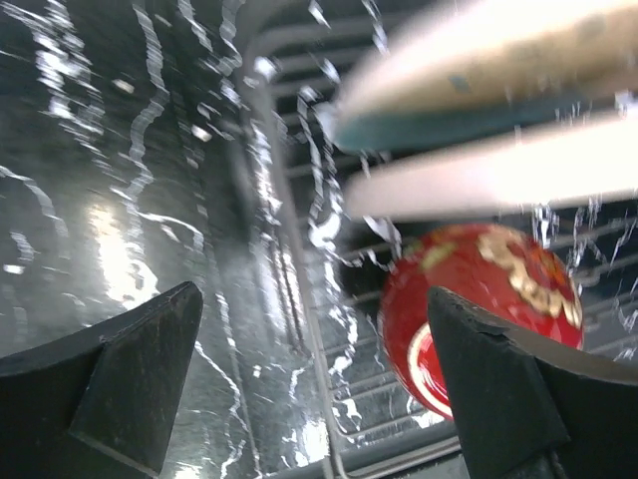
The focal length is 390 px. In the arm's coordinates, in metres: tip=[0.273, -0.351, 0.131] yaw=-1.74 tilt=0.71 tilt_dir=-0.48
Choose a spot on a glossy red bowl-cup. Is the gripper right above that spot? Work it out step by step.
Glossy red bowl-cup: at (492, 264)
Going straight down, the gripper lands at: (272, 239)
Gap right in the image ~ 0.095 m
Gap up in the image ~ 0.002 m
Image right, in the arm's axes = (cos(yaw), sin(yaw)) = (cos(-1.74), sin(-1.74)) = (-0.168, -0.986)
Image up, in the arm's axes = (-sin(yaw), cos(yaw)) = (0.986, -0.168)
Move = gap right * image right + gap up * image up = 0.095 * (-0.168, -0.986) + 0.002 * (0.986, -0.168) = (-0.014, -0.094) m
Goal = tip + move = (0.273, -0.351) + (-0.014, -0.094) = (0.259, -0.445) m
Distance to move = sqrt((-0.014)**2 + (-0.094)**2) = 0.095 m
Lined up (within 0.02 m)? 0.095 >= 0.02, so no
